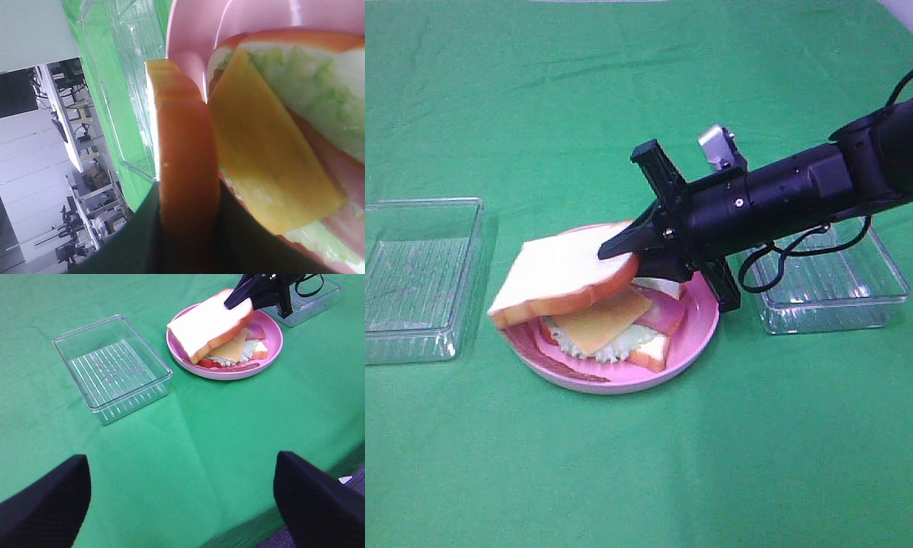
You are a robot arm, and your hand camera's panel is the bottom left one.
| fingertip plane to the plate near <268, 351> | 39.6 centimetres. |
| the plate near <268, 351> lateral offset | Right: 16.0 centimetres. |
